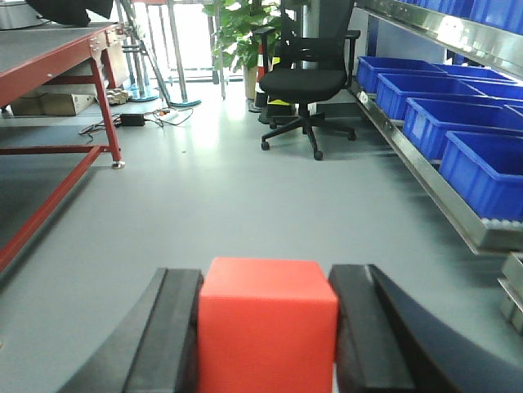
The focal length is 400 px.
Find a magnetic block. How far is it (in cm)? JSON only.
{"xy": [267, 311], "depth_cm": 9.0}
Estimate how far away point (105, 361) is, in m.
0.075
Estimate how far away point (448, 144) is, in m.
1.520
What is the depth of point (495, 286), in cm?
152.9
